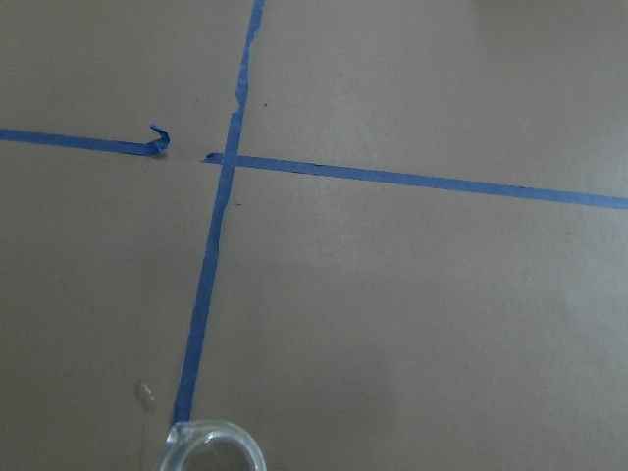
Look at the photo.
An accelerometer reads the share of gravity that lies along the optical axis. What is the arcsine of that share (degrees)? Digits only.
64
